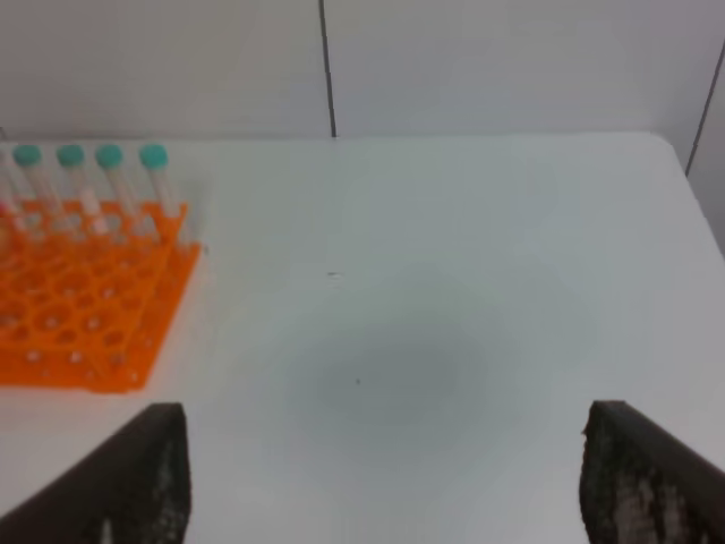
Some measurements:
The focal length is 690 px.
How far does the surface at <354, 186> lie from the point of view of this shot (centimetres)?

69.5cm

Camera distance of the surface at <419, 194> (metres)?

0.681m

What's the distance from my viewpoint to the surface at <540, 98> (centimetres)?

71.3cm

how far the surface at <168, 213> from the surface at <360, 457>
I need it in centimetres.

26.1cm

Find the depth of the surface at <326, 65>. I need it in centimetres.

70.7cm

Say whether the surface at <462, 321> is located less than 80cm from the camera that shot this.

yes

